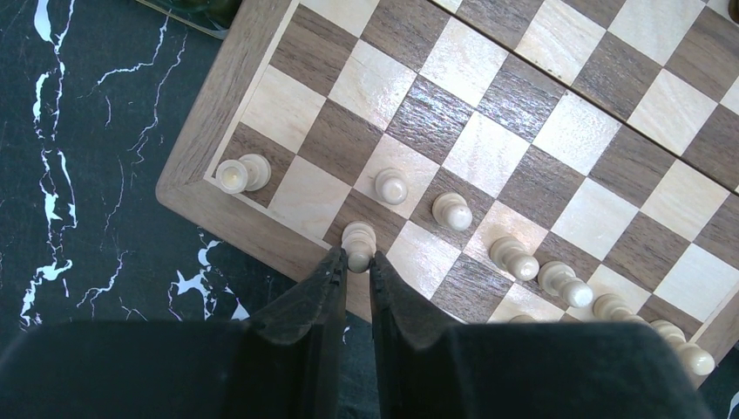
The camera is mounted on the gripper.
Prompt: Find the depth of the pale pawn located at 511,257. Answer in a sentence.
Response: The camera sees the pale pawn located at 511,257 at a depth of 16.2 centimeters.

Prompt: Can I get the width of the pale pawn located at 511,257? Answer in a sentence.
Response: To fit around the pale pawn located at 511,257, the fingers should spread 1.3 centimeters.

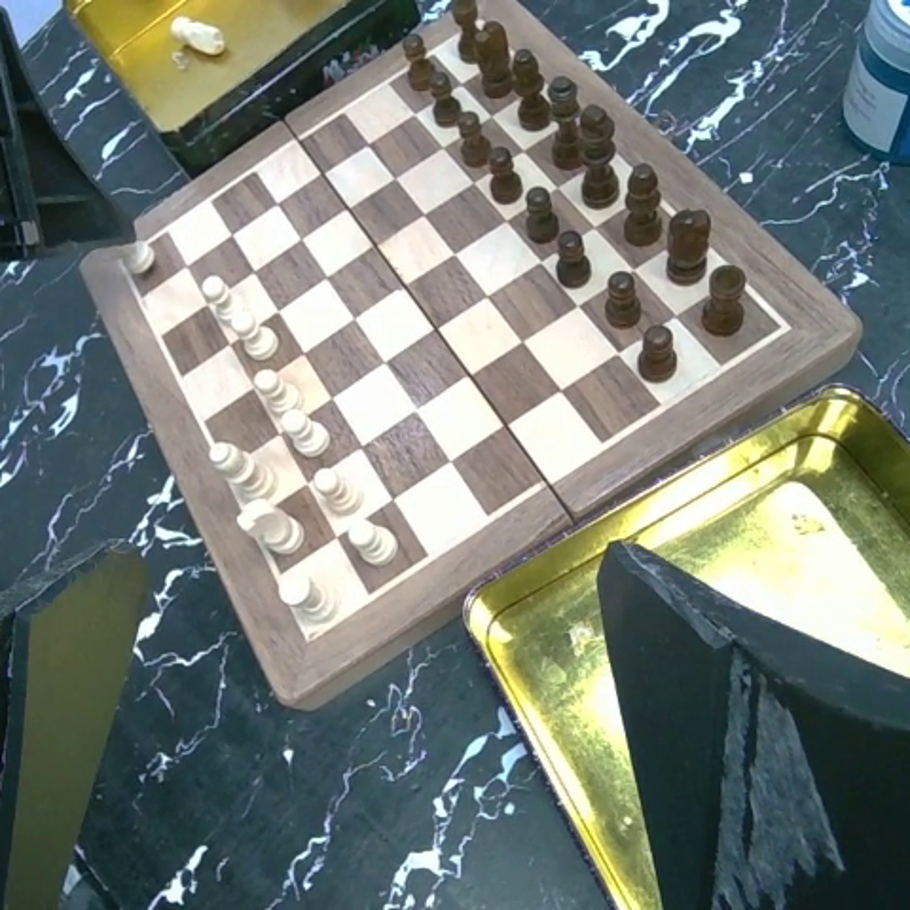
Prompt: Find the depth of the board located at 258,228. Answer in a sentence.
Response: The camera sees the board located at 258,228 at a depth of 43.9 centimeters.

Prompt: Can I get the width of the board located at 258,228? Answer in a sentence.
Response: To fit around the board located at 258,228, the fingers should spread 14.1 centimeters.

